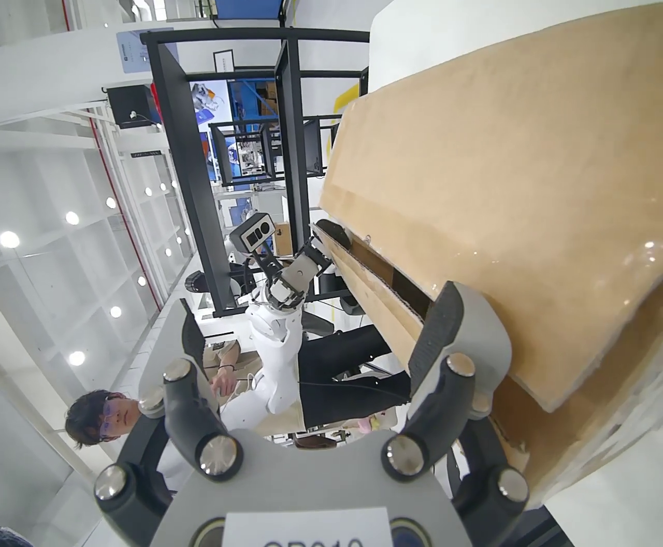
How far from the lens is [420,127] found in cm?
13.0

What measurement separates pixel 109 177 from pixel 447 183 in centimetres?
609.1

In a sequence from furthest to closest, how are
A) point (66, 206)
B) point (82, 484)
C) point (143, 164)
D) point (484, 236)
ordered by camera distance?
1. point (143, 164)
2. point (66, 206)
3. point (82, 484)
4. point (484, 236)

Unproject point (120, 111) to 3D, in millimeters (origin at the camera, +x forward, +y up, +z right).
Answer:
(2959, 2083, -2558)

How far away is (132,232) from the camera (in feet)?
15.32

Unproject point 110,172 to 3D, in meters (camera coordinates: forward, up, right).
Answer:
(4.304, 1.856, -3.837)

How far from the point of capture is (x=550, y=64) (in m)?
0.07

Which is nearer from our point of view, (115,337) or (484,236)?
(484,236)

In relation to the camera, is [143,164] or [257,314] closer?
[257,314]

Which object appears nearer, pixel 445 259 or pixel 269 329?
pixel 445 259

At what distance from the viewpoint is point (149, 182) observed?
4950mm

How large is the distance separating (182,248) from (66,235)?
92.70 inches

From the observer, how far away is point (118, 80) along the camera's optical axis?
2820 mm

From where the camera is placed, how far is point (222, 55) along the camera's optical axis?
9.066 feet

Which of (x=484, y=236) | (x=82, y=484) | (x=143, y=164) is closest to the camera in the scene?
(x=484, y=236)

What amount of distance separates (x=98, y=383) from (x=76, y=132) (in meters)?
4.13

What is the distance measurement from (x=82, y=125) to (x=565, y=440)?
6.30 m

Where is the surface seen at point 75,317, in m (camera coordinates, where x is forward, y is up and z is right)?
(3.554, -0.626, -3.664)

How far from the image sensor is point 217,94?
3.04 metres

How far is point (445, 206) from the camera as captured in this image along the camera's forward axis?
109 millimetres

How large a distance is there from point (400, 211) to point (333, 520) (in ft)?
0.44

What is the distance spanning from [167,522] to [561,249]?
0.11m

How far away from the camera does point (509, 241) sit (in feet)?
0.26
